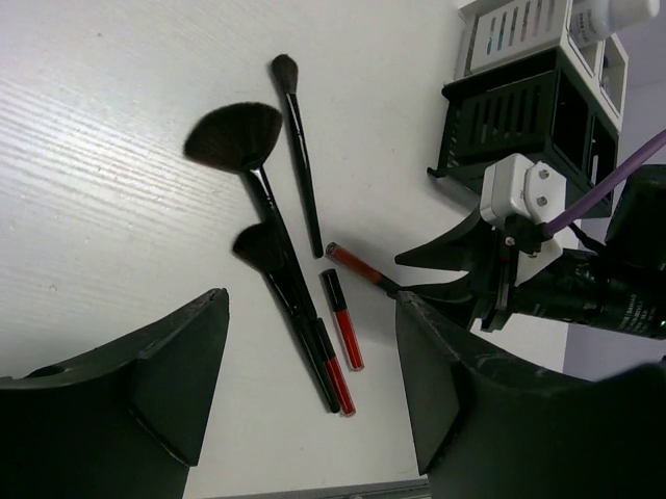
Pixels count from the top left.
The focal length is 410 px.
Euclidean distance pixel (105, 244) to pixel (105, 202) (inches) = 1.1
nearest pick (pixel (105, 202), pixel (456, 351)) = pixel (456, 351)
point-to-point distance pixel (456, 351)–pixel (574, 176) (inches) = 15.9
farther from viewpoint pixel (105, 244) vs pixel (402, 103) = pixel (402, 103)
far object pixel (382, 465) vs pixel (462, 443) = pixel (382, 465)
